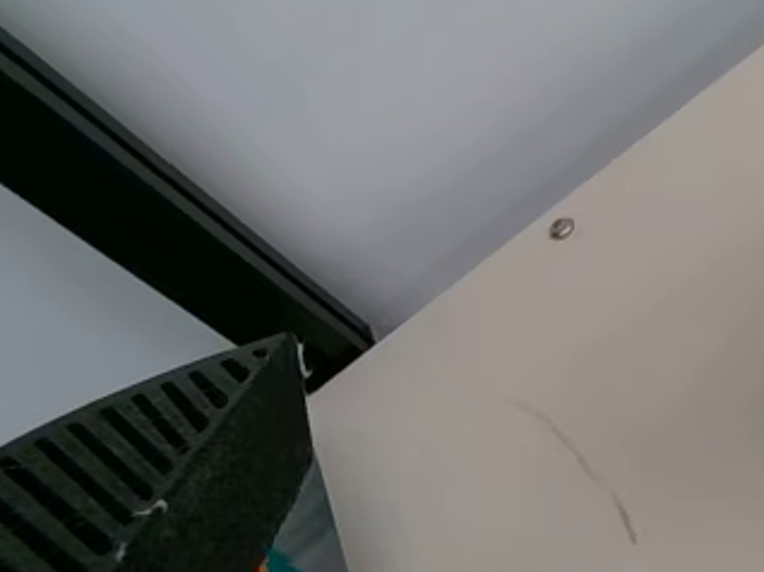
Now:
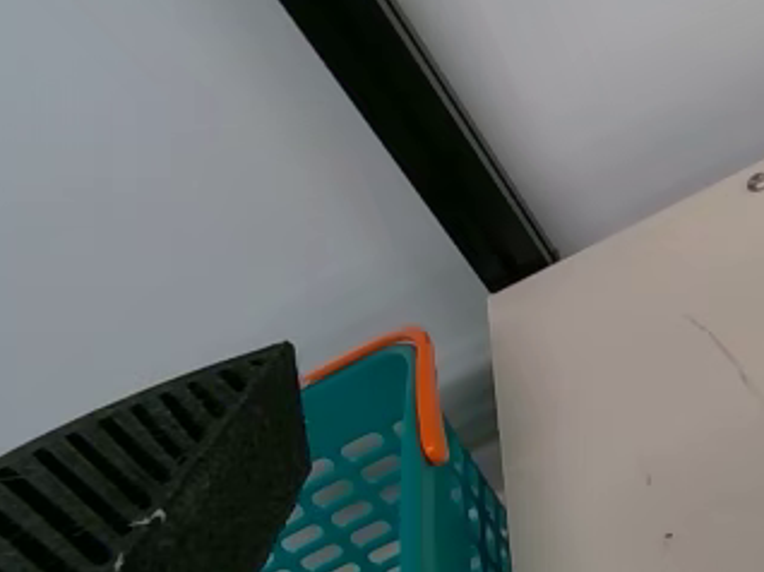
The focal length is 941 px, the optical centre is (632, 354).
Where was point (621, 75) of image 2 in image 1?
[389, 138]
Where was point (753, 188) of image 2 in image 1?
[556, 236]
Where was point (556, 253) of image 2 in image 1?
[368, 334]
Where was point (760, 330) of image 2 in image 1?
[593, 408]
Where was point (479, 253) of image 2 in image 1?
hidden
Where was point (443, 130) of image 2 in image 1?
[204, 252]
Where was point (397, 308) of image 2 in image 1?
hidden
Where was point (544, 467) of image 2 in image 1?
out of view
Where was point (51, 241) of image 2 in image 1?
out of view
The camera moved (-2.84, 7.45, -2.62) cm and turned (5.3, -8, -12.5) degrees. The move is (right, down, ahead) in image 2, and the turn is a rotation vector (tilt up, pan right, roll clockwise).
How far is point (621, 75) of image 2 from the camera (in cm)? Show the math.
In image 1: (389, 138)
Lens distortion: small
Corrected for the turn = (389, 138) rotated by (-5.3, 8, 12.5) degrees = (568, 200)
Parallax in y = 200 - 75 = 125 px
Pixels from centre = 200 - 354 = -154 px
Depth = (focal length * move down - pixels from centre * move ahead) / parallax = (941 * 7.45 - (-154) * (-2.62)) / 125 = (7010.45 - 403.48) / 125 = 6606.97 / 125 = 52.9 cm
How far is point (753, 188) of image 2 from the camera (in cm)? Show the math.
In image 1: (556, 236)
Lens distortion: small
Corrected for the turn = (556, 236) rotated by (-5.3, 8, 12.5) degrees = (704, 324)
Parallax in y = 324 - 188 = 136 px
Pixels from centre = 324 - 354 = -30 px
Depth = (focal length * move down - pixels from centre * move ahead) / parallax = (941 * 7.45 - (-30) * (-2.62)) / 136 = (7010.45 - 78.6) / 136 = 6931.85 / 136 = 51.0 cm
